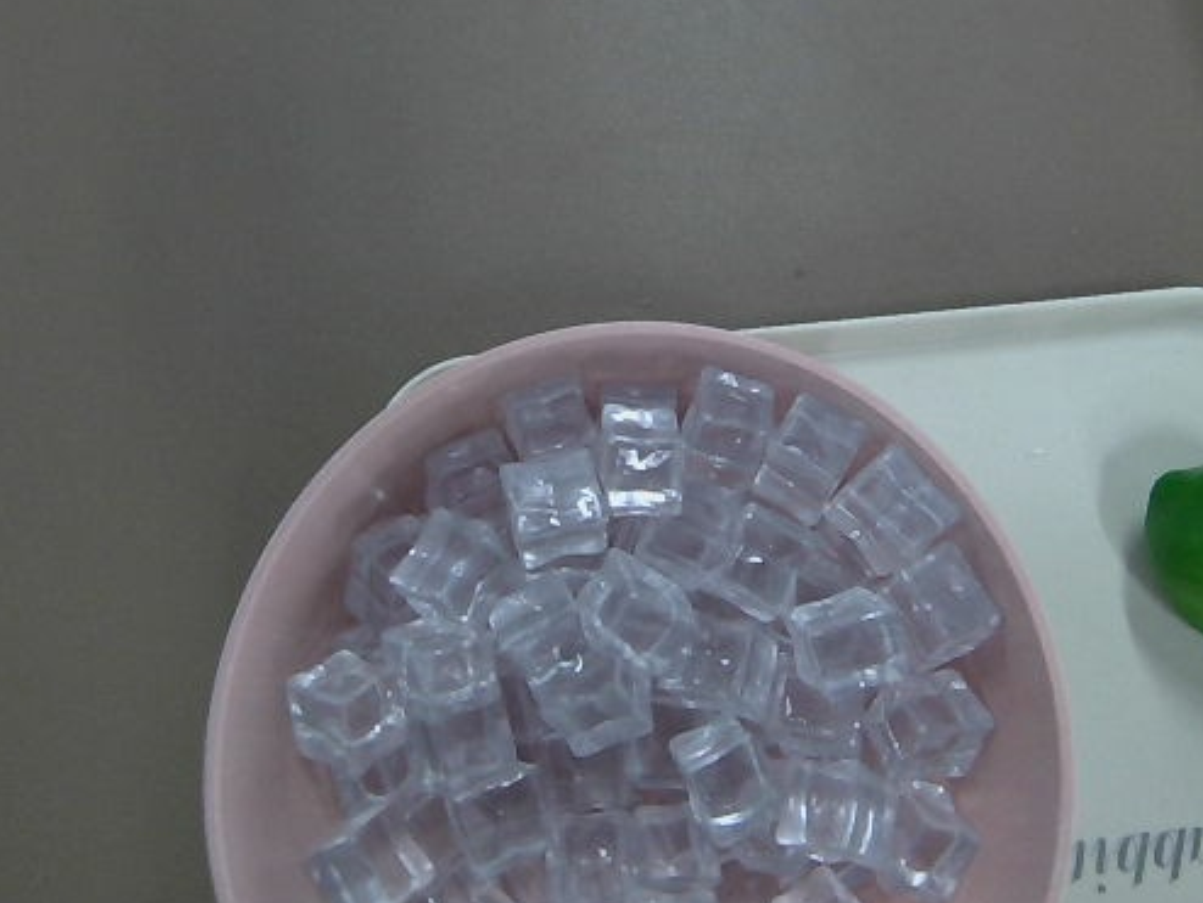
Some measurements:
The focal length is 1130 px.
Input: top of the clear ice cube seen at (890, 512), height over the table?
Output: 92 mm
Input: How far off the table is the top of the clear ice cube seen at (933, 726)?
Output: 68 mm
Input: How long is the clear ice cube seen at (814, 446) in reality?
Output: 30 mm
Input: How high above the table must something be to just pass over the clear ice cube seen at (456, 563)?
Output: 75 mm
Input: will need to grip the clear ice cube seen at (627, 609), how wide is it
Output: 30 mm
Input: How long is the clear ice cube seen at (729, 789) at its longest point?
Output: 29 mm
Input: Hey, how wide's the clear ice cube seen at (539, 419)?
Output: 22 mm
